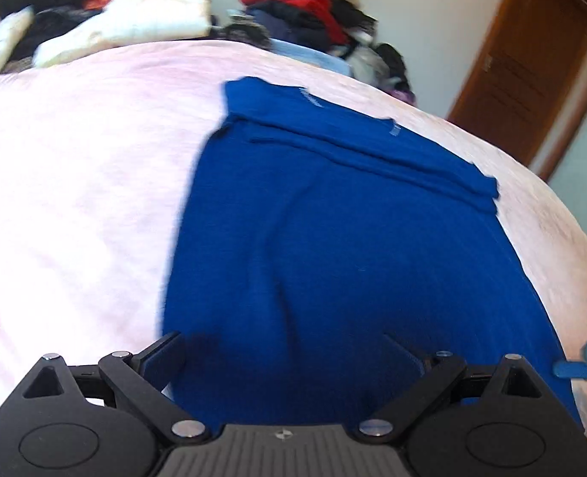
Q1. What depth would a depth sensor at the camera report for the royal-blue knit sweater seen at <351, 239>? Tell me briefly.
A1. 268mm or so.

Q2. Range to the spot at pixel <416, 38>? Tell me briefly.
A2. Its depth is about 1947mm.

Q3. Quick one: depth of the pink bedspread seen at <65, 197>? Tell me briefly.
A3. That's 209mm.

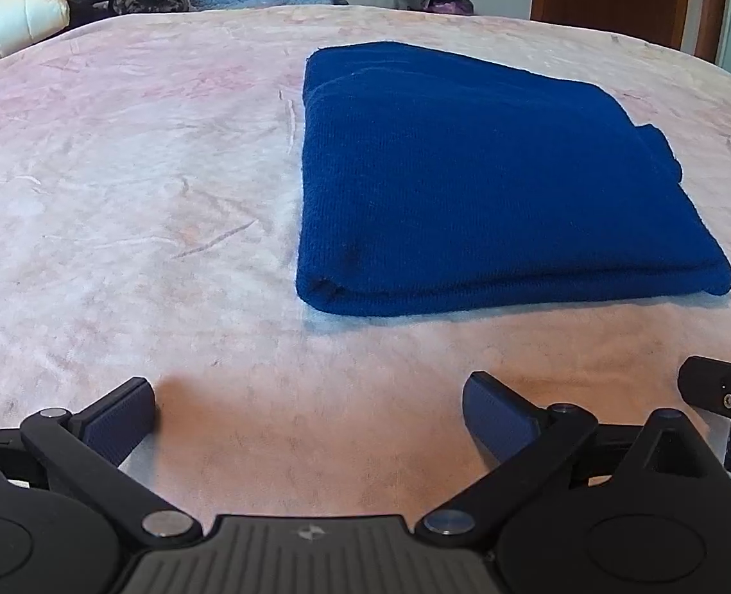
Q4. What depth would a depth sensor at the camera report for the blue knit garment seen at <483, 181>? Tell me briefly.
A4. 194mm or so.

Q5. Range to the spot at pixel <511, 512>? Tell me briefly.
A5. Its depth is about 68mm.

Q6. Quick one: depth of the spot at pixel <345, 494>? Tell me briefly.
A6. That's 128mm.

